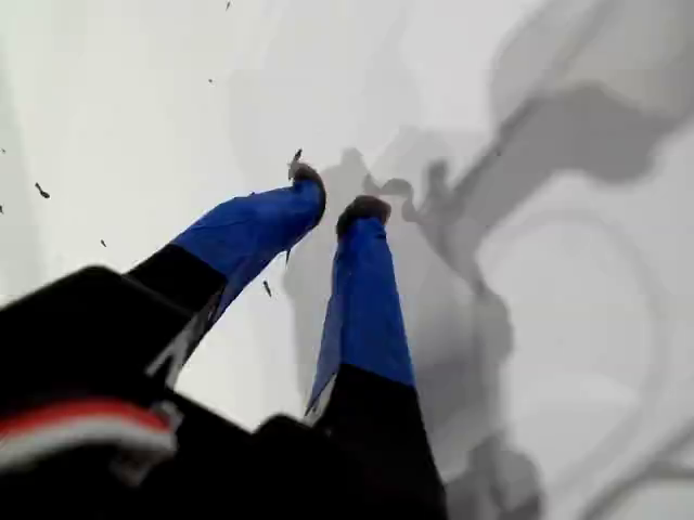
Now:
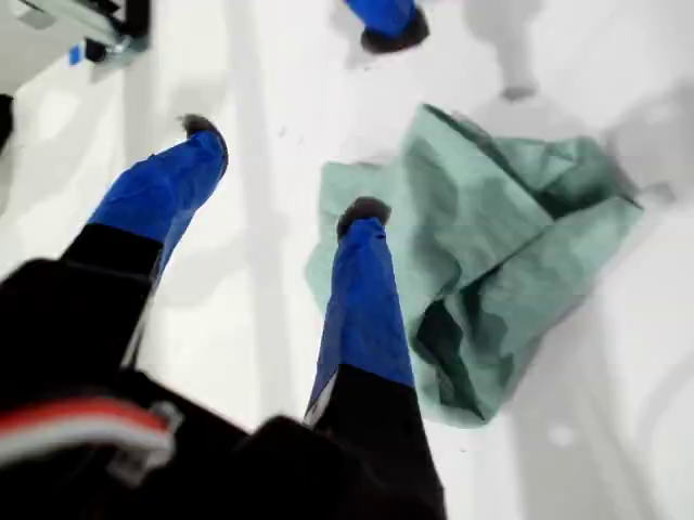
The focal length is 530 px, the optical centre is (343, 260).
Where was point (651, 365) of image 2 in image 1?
out of view
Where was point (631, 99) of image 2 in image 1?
out of view
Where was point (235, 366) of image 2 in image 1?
out of view
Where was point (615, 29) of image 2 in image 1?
out of view
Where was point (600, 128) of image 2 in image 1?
out of view
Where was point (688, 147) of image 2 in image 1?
out of view
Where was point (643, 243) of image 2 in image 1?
out of view
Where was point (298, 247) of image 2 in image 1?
out of view
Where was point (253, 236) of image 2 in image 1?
out of view
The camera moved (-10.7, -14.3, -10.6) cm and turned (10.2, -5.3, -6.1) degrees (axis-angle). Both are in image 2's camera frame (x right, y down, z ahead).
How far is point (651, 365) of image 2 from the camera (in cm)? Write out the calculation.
Same point in image 1: out of view, so can't triangulate
Depth by eye ~ 25.4 cm
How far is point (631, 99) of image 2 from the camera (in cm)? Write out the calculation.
Same point in image 1: out of view, so can't triangulate
Depth by eye ~ 26.7 cm
